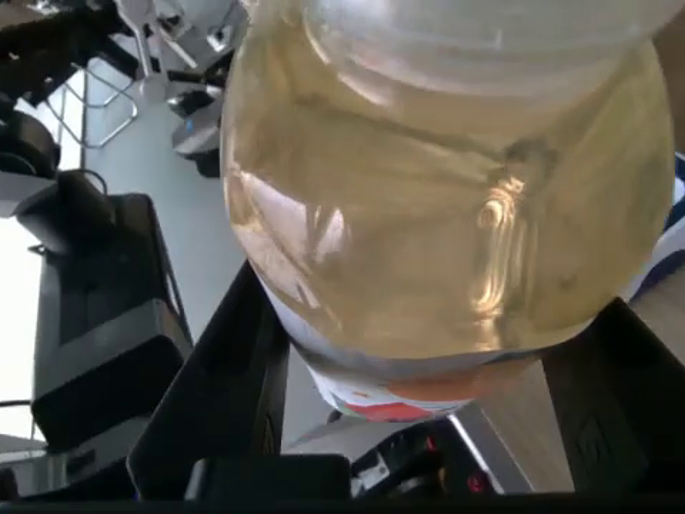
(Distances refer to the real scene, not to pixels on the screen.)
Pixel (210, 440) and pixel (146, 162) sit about 271 centimetres from each other.
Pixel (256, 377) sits 8 centimetres from the camera.
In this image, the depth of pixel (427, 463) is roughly 35 centimetres.
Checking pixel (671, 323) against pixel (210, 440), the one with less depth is pixel (210, 440).
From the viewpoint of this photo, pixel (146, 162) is 253 centimetres away.
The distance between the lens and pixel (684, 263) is 33 centimetres.
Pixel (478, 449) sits 35 centimetres from the camera.
